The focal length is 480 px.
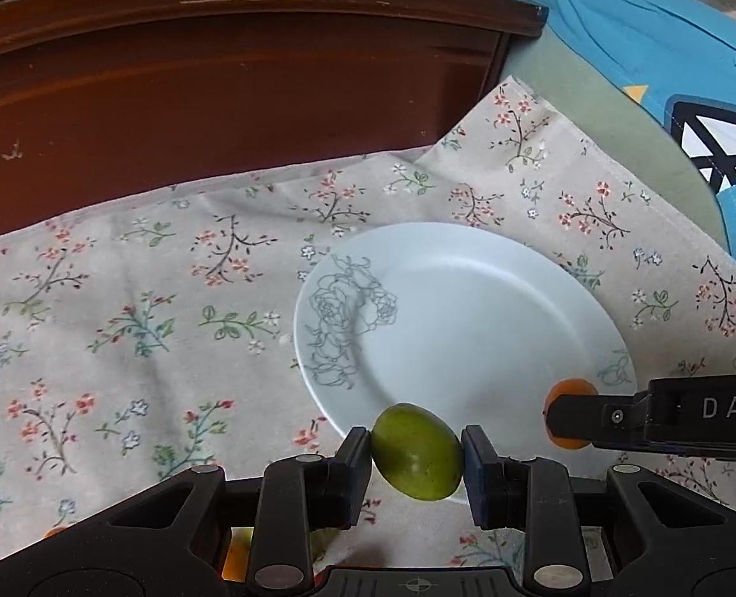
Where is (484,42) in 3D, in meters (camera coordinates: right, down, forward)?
(0.092, -0.216, 0.349)

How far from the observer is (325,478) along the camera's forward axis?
108 millimetres

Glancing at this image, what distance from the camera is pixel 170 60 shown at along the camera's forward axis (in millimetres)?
249

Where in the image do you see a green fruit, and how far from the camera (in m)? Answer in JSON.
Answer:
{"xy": [417, 449], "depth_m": 0.138}

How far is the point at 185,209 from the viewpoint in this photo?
0.304 metres

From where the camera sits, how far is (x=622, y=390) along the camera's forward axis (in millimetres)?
252

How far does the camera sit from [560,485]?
84 millimetres

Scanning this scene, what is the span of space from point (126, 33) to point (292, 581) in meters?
0.285

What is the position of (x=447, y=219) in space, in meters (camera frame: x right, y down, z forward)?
(0.061, -0.063, 0.367)

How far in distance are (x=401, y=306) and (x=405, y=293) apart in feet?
0.037

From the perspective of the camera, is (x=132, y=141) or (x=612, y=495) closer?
(x=612, y=495)

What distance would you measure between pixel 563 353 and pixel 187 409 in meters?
0.221

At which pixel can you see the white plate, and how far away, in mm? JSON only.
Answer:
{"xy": [482, 291], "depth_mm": 308}

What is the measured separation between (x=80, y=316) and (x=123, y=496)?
115mm

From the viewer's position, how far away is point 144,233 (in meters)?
0.287

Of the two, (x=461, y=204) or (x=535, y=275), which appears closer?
(x=535, y=275)

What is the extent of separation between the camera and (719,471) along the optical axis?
229 millimetres

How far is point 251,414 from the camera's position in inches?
8.76

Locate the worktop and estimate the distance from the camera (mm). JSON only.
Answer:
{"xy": [99, 329], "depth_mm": 239}

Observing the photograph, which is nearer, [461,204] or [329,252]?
[329,252]
